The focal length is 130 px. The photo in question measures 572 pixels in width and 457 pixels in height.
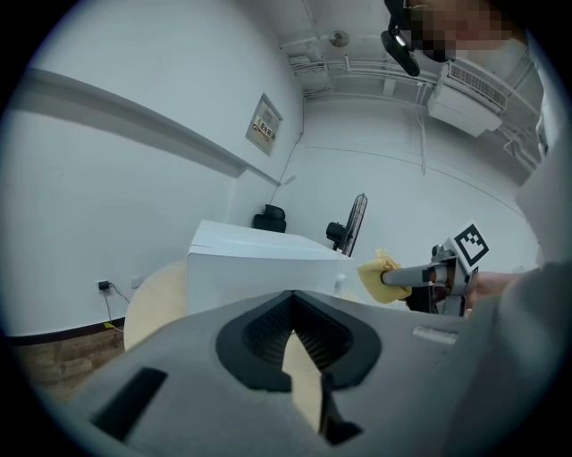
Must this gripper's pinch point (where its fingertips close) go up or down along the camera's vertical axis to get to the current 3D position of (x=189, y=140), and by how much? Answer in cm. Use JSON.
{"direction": "up", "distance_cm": 69.5}

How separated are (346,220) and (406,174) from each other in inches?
39.44

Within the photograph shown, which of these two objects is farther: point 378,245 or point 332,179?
point 332,179

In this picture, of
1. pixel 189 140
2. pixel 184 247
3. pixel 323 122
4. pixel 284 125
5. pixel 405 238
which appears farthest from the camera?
pixel 323 122

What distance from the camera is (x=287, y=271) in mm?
285

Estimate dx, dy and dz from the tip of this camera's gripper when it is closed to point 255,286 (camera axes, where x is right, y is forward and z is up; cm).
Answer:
(-7.6, 13.8, -6.7)

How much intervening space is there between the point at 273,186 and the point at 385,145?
1629 mm

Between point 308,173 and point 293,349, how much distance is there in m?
1.869

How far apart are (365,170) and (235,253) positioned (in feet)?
6.066

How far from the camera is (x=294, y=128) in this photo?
1.728 m

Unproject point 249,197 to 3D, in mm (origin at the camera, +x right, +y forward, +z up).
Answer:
(-442, 1446, 312)

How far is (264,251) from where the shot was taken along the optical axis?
0.954 feet

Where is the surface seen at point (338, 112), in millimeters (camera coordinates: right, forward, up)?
(738, 1638, 1743)

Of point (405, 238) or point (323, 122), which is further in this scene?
point (323, 122)

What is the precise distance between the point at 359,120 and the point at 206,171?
6.832ft

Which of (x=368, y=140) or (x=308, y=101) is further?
(x=308, y=101)

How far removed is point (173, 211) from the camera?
2.769 feet

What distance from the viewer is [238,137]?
1014mm

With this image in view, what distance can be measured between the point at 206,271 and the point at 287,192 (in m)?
1.815

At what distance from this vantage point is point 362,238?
1533 millimetres

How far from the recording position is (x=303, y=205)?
5.987 ft

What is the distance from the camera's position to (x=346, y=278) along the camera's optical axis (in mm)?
413

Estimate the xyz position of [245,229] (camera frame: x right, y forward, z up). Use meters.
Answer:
(-0.157, 0.465, -0.014)

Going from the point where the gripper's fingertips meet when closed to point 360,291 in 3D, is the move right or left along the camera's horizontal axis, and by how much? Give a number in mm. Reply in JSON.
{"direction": "right", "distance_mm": 847}

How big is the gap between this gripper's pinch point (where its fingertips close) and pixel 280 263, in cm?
16.5

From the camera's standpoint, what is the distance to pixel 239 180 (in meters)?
1.310

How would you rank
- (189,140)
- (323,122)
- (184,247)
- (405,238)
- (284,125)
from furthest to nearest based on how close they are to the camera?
1. (323,122)
2. (284,125)
3. (405,238)
4. (184,247)
5. (189,140)
